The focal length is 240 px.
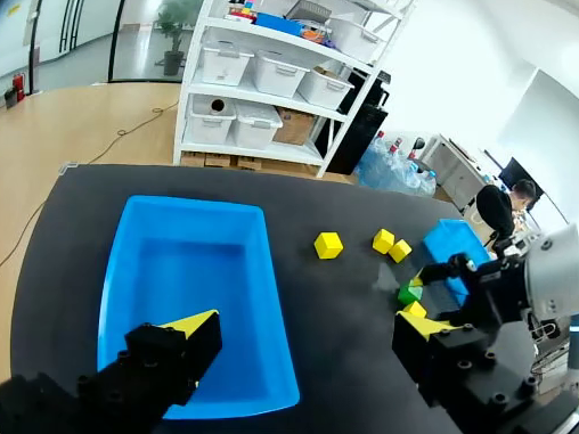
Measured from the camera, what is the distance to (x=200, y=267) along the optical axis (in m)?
0.286

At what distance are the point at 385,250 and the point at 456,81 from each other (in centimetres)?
271.0

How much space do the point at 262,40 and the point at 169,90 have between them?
140.7cm

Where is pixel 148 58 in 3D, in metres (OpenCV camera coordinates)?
(-1.658, -1.835, 1.967)

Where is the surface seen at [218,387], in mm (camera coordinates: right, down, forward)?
(-78, 175, 195)

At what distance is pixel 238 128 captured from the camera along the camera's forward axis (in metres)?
1.429

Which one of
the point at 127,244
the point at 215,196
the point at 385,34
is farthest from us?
the point at 385,34

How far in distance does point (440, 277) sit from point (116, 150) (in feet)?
6.050

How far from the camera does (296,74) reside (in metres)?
1.245

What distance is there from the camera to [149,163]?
136.0cm

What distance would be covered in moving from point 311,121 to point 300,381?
65.93 inches

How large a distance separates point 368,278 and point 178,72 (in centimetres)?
300.6

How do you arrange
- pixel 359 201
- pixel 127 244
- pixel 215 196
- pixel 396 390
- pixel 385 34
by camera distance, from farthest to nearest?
1. pixel 385 34
2. pixel 359 201
3. pixel 215 196
4. pixel 396 390
5. pixel 127 244

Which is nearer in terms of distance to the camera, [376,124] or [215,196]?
[215,196]

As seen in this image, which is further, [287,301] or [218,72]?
[218,72]

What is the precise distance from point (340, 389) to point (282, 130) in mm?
1642

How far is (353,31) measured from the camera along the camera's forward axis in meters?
1.075

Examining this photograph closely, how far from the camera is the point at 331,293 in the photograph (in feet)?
1.088

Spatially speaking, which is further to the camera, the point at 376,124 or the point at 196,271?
the point at 376,124

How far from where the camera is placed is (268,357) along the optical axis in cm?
21.2

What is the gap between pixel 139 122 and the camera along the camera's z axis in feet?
5.241

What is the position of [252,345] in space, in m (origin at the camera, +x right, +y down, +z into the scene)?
(-0.044, 0.144, 0.241)

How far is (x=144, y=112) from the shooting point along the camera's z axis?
172.3 cm
